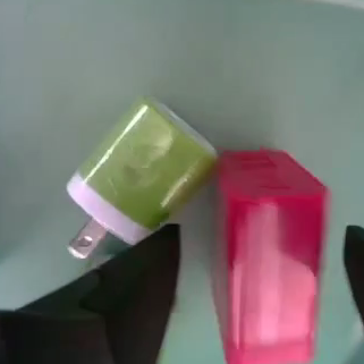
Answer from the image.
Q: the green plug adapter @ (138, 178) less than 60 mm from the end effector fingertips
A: yes
